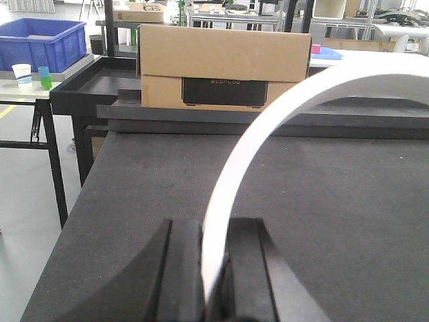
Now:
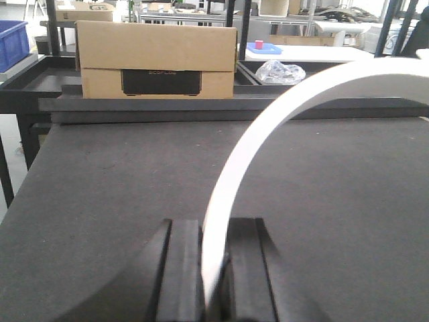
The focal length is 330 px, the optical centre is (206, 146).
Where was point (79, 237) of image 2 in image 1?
hidden
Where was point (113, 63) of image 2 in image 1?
[174, 70]
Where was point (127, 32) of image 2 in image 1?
[190, 38]
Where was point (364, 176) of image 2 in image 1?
out of view
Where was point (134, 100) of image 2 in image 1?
[194, 111]
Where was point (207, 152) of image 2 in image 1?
[273, 174]
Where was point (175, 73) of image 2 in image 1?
[239, 83]
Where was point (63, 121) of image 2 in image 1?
[120, 130]
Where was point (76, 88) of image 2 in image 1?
[132, 94]
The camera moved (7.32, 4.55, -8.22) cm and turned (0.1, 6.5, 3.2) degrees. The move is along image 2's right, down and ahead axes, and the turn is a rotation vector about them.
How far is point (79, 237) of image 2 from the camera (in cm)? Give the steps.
Match in image 1: hidden, so can't triangulate
Estimated depth ≈ 59.3 cm
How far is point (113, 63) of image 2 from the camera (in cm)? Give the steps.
Match in image 1: (174, 70)
Lens distortion: small
Without the rotation = (174, 70) rotated by (-0.1, -6.5, -3.2) degrees = (131, 72)
Shift in x = 131 − 113 = 18 px
Pixels from centre = 131 − 206 = -75 px
Depth = (focal length × move right − pixels from centre × move ahead) ÷ shift = (330 × 7.32 − (-75) × (-8.22)) ÷ 18 = (2415.6 − 616.5) ÷ 18 = 1799.1 ÷ 18 = 99.9 cm
